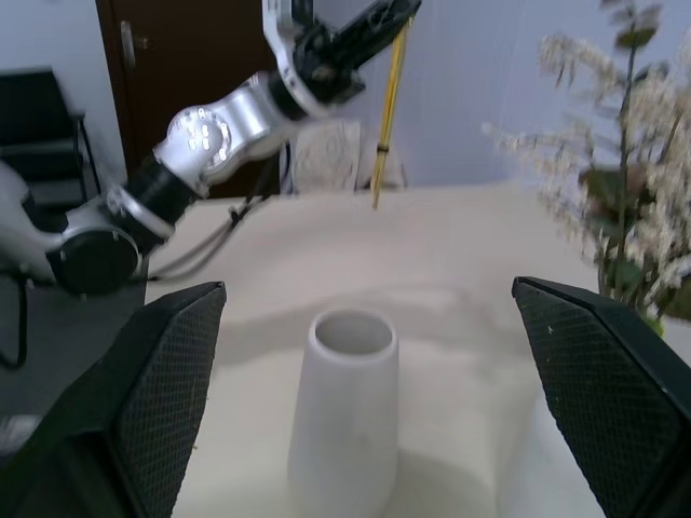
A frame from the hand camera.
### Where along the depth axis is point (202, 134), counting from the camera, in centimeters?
33.0 cm

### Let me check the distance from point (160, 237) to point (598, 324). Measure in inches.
13.0 in

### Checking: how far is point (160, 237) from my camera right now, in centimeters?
34.2 cm

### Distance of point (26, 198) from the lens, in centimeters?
30.8 cm

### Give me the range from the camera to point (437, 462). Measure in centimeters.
32.6 cm

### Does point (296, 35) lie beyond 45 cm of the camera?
nope

